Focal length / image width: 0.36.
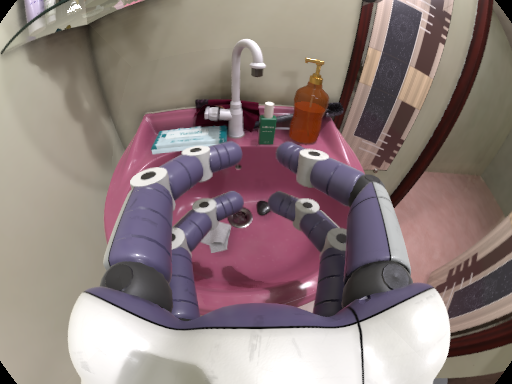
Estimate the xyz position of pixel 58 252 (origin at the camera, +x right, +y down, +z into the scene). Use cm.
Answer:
(-36.6, 11.2, 18.7)

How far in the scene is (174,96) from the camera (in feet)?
1.217

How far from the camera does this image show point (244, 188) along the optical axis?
0.483m

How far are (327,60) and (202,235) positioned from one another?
44.1 centimetres

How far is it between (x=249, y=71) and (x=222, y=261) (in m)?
0.422

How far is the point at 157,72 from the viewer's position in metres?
0.315

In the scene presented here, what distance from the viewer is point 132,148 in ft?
1.117

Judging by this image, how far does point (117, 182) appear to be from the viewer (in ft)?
0.991

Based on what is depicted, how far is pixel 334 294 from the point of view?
9.9 centimetres

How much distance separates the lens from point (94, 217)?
1.038 feet

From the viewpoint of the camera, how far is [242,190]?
1.598 ft

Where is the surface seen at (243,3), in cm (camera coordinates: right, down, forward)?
(-2.4, -36.9, 22.6)

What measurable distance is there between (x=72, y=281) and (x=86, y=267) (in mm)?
56

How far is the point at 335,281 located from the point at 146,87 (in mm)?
497

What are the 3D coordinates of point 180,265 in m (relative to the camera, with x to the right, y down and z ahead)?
(-0.055, 0.054, 0.120)

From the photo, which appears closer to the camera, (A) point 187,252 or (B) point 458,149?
(A) point 187,252

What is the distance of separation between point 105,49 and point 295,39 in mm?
434

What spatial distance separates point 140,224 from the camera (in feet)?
0.228

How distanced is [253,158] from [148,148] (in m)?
0.250

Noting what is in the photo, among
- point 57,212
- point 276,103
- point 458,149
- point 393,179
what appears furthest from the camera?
point 458,149

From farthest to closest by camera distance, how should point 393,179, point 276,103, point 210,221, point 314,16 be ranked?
point 393,179 > point 276,103 > point 314,16 > point 210,221

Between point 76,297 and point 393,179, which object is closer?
point 76,297
